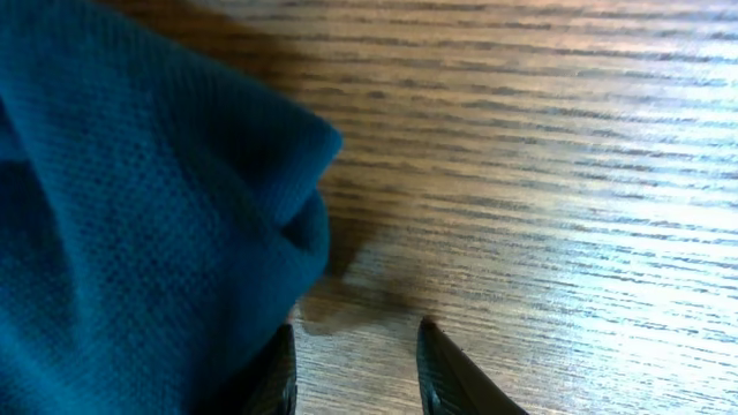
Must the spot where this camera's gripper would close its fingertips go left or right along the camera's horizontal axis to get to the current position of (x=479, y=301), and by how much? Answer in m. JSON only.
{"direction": "right", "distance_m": 0.027}

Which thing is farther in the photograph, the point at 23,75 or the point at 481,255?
the point at 481,255

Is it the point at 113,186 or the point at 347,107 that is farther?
the point at 347,107

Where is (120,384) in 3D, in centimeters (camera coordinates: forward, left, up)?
(5.6, 3.7, -2.7)

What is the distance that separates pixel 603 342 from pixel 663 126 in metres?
0.051

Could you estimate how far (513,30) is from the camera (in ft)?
0.213

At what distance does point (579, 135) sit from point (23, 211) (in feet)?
0.314

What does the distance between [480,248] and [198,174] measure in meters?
0.059

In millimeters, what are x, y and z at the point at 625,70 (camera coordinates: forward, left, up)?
(64, -45, 24)

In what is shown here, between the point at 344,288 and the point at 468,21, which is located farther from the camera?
the point at 344,288

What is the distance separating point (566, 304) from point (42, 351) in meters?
0.100

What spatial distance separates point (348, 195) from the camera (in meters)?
0.084

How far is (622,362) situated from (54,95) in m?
0.123

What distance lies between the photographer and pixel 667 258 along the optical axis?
0.251 ft

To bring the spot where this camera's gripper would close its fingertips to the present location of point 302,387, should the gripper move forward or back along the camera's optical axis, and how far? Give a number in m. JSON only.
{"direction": "forward", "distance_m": 0.018}

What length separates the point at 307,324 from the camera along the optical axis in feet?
0.333

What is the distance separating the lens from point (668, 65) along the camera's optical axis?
2.48 inches

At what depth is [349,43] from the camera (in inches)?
2.78

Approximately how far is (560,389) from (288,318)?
0.073 meters

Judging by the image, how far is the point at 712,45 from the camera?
6.1 cm

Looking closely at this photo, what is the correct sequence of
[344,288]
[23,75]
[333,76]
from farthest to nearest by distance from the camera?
[344,288] → [333,76] → [23,75]

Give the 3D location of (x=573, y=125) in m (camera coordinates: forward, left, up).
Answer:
(0.069, -0.039, 0.015)

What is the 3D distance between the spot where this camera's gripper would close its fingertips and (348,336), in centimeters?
0.7

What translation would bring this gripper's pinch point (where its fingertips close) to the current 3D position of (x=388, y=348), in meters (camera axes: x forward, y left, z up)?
(0.005, -0.006, -0.003)

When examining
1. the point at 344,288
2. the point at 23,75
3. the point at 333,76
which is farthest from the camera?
the point at 344,288

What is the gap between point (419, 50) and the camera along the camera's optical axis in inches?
2.72

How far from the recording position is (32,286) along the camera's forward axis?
57 mm
